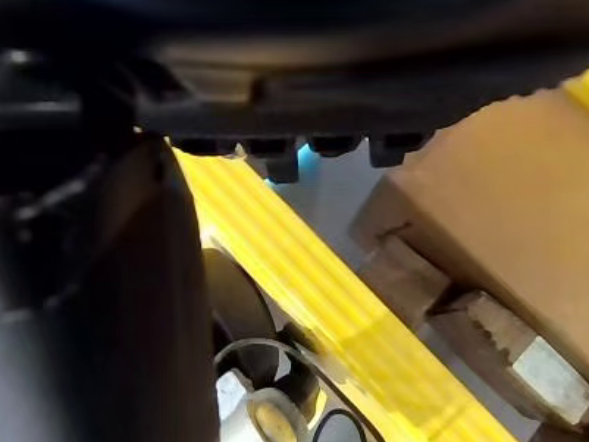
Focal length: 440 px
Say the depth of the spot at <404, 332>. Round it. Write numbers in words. Thirty-two centimetres
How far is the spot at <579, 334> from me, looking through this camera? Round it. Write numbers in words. Fifty-six centimetres
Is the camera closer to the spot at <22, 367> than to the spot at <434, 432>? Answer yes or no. Yes
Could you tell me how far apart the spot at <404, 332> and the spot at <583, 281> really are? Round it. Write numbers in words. Thirty-eight centimetres
